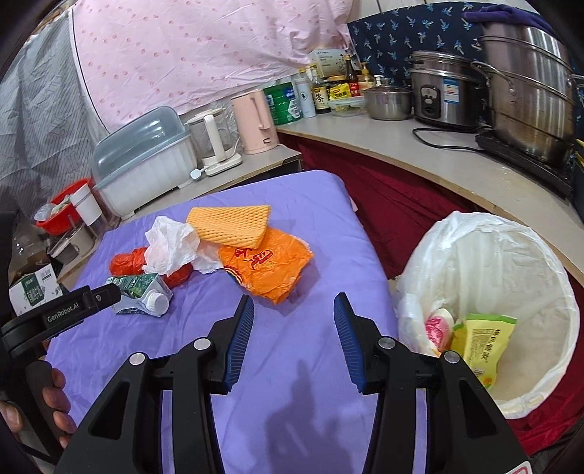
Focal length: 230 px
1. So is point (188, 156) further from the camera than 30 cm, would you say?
yes
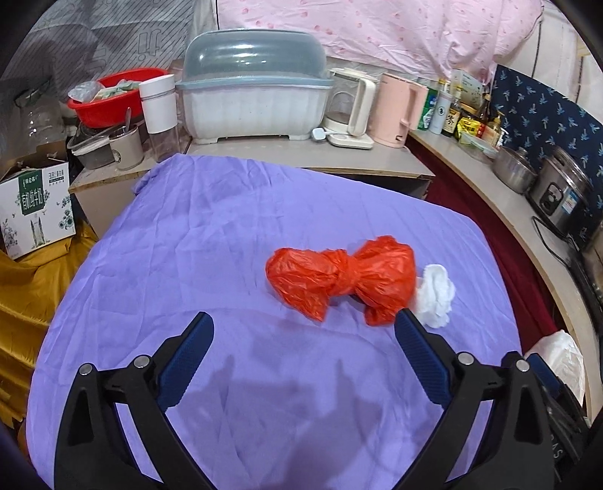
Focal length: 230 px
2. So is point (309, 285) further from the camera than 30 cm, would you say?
no
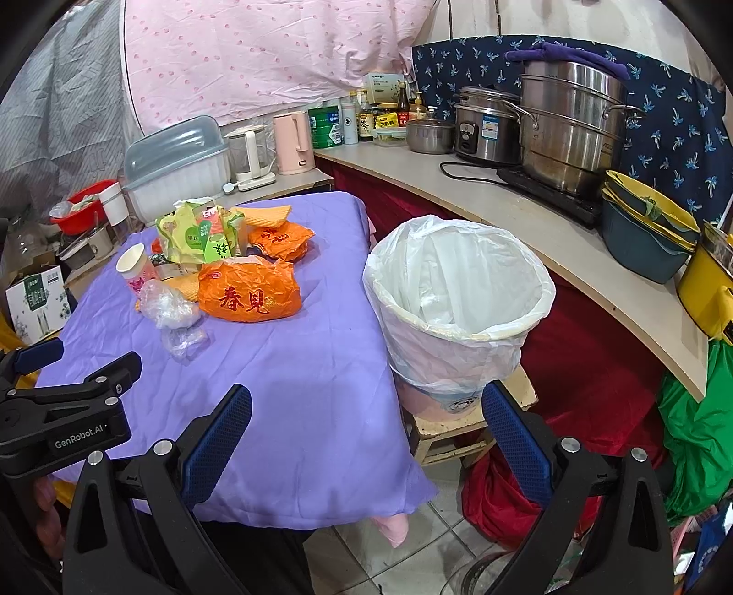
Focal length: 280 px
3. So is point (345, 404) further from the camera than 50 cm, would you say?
no
